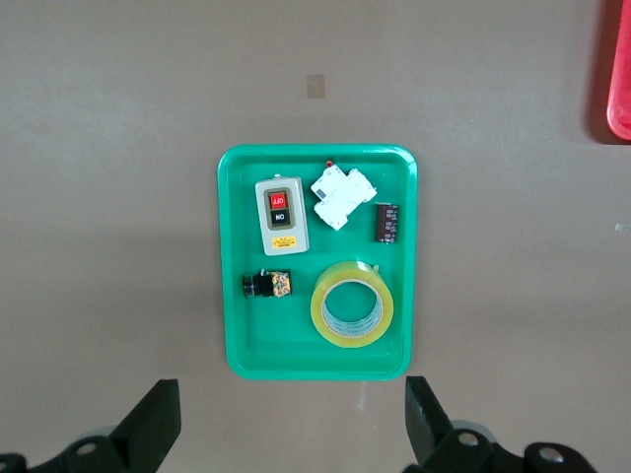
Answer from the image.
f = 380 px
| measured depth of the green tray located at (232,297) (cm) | 53.0 |
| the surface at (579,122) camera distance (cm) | 50.7 |
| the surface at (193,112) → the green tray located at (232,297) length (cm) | 25.8 |
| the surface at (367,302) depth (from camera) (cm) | 56.0 |
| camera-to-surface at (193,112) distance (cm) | 51.8 |
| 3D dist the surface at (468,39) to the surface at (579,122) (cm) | 18.6 |
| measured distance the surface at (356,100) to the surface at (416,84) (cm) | 8.2 |
